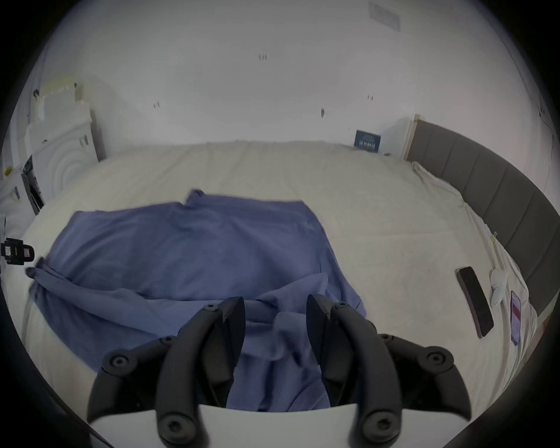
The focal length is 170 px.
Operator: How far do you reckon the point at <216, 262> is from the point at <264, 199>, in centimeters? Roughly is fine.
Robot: 17cm
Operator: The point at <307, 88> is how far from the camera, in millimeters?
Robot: 696mm
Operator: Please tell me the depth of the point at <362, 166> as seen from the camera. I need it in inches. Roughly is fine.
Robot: 22in
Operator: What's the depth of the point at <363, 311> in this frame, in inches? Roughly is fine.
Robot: 7in
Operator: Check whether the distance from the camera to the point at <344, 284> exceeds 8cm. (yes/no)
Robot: Yes
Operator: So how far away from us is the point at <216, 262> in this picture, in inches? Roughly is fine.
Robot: 8in
